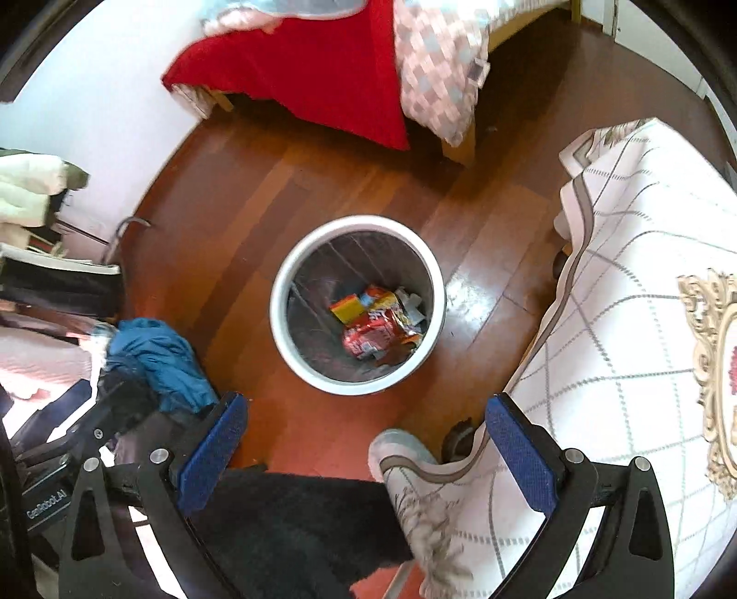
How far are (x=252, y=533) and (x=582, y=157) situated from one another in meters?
0.693

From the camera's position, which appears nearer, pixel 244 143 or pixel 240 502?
pixel 240 502

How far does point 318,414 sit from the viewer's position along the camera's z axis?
642 millimetres

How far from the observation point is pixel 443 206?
0.659m

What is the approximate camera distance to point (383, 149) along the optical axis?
2.475 ft

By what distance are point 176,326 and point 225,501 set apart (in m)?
0.878

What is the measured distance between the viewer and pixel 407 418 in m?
0.582

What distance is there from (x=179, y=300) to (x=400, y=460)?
3.168ft

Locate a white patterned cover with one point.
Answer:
(622, 298)

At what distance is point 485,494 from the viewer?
0.163 meters

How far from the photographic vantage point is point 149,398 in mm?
514

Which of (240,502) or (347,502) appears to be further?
(347,502)

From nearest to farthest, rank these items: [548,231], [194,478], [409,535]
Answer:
[194,478] < [409,535] < [548,231]

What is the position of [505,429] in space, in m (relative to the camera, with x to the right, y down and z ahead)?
(0.050, 0.042, 0.089)

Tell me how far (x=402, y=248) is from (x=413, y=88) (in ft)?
1.144

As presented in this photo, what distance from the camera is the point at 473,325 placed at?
1.910 feet

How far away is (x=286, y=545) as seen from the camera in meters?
0.181

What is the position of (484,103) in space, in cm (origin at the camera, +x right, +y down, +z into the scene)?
(39.0, -69.7, 69.4)
